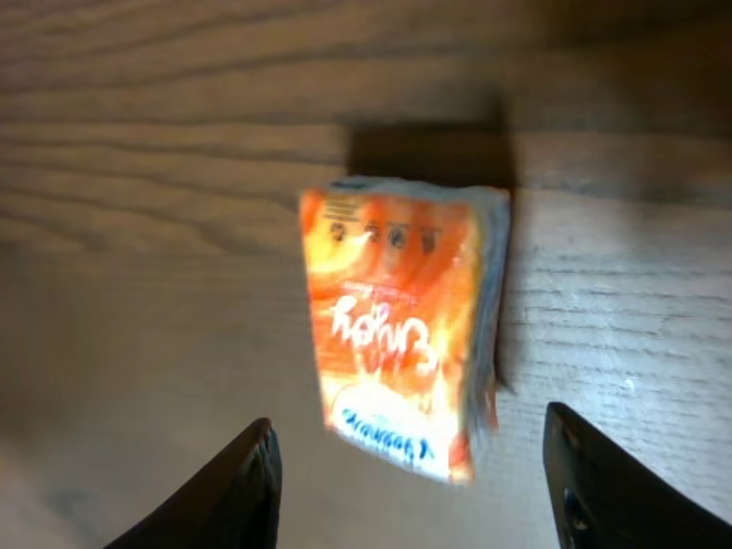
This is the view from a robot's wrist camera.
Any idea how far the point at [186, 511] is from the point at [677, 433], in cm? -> 12.3 centimeters
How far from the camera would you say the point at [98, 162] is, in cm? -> 20.6 centimeters
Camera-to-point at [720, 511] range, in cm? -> 12.8 centimeters
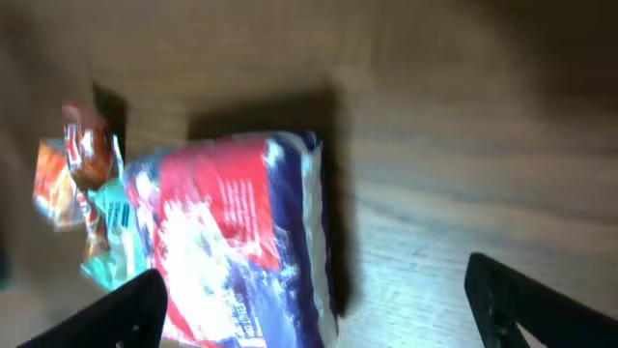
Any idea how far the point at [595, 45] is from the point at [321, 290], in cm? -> 16.7 centimeters
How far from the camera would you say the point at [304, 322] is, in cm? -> 16.5 centimeters
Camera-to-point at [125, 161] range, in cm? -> 27.9 centimeters
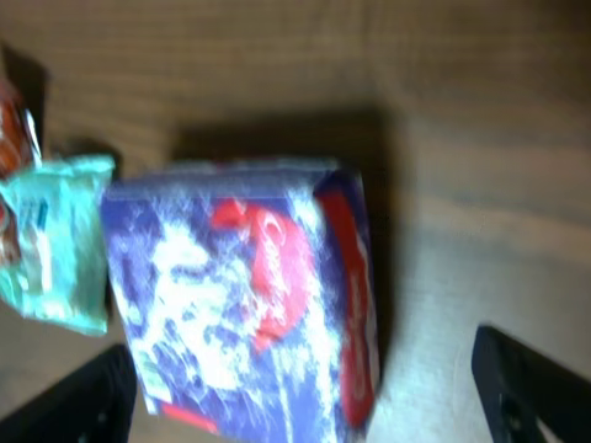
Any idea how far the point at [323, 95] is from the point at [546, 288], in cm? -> 12.5 centimeters
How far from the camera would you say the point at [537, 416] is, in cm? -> 7.4 centimeters
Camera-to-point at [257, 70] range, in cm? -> 19.3 centimeters
